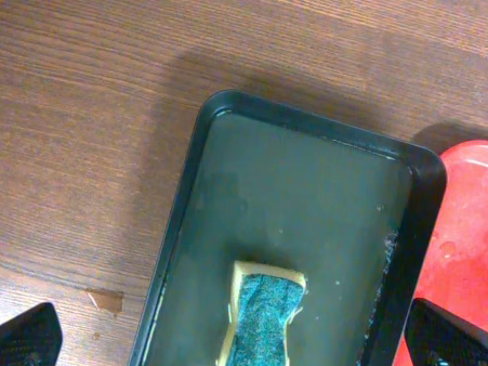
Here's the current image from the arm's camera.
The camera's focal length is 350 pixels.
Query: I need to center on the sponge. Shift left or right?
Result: right
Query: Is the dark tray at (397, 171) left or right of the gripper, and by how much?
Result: 13.5 cm right
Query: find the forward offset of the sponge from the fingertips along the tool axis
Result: roughly 11.0 cm
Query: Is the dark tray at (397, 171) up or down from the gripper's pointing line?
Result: down
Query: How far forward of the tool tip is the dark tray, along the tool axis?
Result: roughly 20.1 cm
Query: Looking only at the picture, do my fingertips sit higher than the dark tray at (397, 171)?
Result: no
